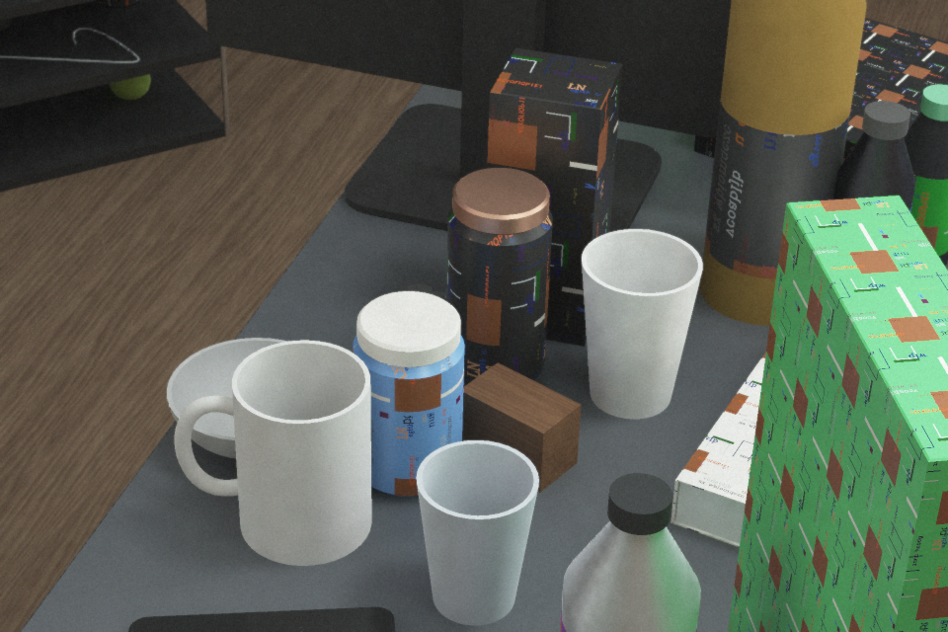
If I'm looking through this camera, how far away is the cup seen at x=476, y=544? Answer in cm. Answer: The camera is 107 cm from the cup seen at x=476, y=544.
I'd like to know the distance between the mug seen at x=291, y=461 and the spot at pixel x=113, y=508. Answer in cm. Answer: About 15 cm apart.
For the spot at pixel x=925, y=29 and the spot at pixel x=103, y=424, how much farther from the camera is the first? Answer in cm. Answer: Something like 97 cm.
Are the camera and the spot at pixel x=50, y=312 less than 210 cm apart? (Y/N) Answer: N.
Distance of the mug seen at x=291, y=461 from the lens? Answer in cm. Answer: I'd say 111 cm.
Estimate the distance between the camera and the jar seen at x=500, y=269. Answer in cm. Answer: 124 cm.
